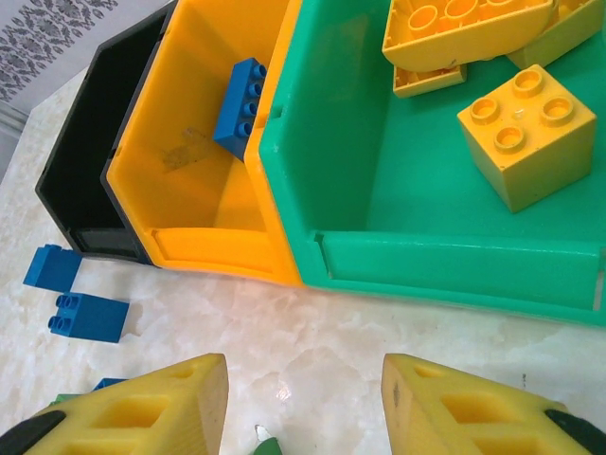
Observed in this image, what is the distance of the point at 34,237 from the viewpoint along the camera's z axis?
0.48m

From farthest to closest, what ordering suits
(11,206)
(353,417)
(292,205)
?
(11,206) > (353,417) > (292,205)

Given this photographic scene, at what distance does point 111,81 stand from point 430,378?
0.35 metres

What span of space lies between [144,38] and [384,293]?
270mm

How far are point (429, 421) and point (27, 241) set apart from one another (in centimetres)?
57.3

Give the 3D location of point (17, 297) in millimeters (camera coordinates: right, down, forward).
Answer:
(-339, 78, 438)

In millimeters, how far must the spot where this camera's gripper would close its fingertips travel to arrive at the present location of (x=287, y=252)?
74

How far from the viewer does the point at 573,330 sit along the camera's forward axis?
0.13 meters

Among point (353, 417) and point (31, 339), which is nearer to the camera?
point (353, 417)

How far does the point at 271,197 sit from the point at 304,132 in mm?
29

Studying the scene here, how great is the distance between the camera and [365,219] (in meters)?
0.19

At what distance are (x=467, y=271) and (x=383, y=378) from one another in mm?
53

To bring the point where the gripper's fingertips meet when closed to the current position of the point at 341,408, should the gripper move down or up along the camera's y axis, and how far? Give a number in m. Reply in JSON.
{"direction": "down", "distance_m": 0.046}

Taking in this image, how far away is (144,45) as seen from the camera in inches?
11.45

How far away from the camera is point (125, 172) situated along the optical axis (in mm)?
215

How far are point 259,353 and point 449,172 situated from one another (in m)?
0.14

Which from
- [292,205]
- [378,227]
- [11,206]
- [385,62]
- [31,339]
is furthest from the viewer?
[11,206]

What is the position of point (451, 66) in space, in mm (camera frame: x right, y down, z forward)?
(66, -73, 164)

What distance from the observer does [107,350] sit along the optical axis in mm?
295

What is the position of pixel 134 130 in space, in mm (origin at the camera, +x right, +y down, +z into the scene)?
(-100, -60, 220)

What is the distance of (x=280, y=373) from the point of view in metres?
0.20

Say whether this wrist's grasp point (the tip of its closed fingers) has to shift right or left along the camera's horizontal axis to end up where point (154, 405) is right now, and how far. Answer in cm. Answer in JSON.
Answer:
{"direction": "left", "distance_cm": 2.9}

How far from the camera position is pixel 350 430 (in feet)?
0.55

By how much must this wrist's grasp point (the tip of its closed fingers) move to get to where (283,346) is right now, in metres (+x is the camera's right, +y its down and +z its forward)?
(-0.011, 0.027, 0.109)

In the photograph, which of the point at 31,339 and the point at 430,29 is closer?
the point at 430,29

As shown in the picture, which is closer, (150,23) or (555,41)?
(555,41)

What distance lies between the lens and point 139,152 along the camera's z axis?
0.22 meters
